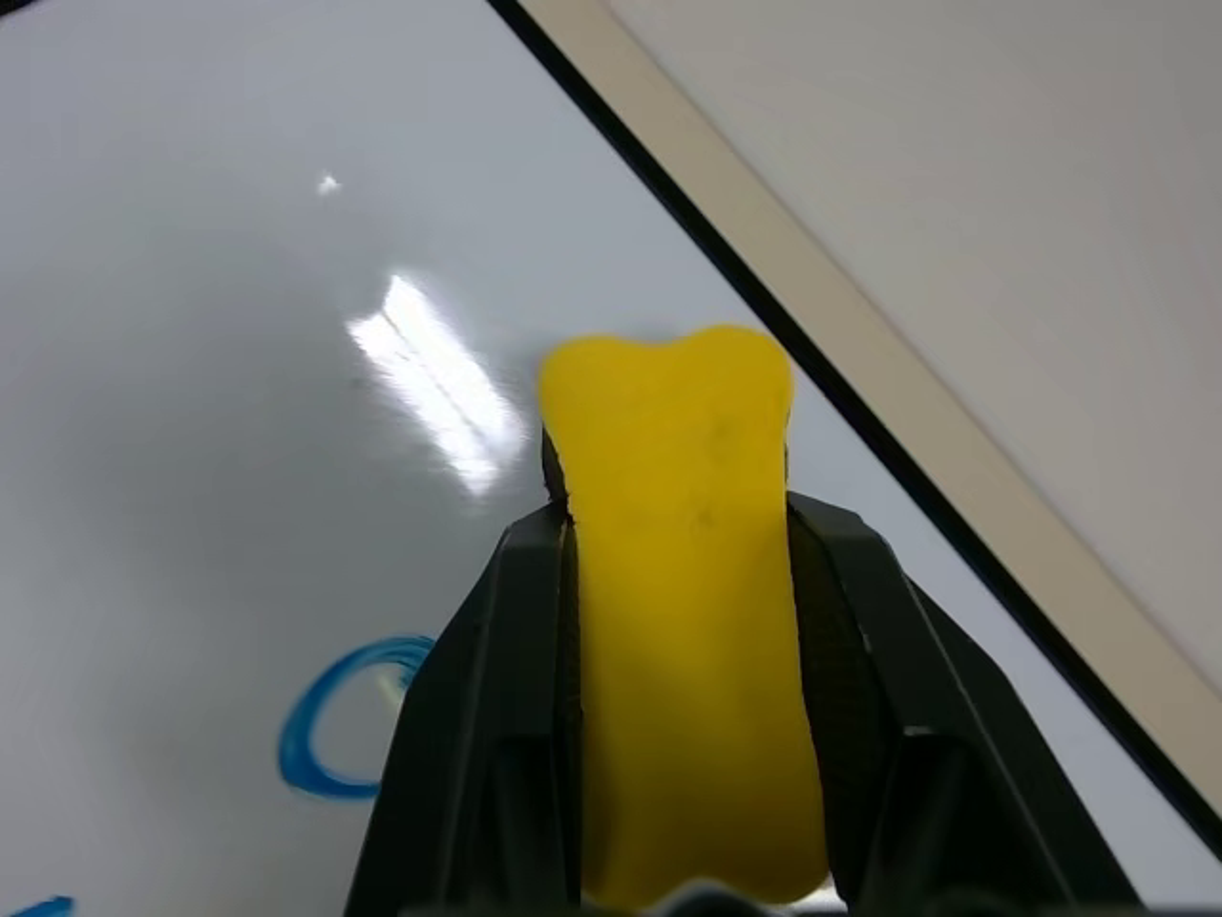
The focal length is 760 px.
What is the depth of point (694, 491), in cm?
9.0
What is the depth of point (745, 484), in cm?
9.0
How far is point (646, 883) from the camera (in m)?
0.073
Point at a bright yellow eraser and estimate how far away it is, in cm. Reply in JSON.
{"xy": [686, 631], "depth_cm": 8.3}
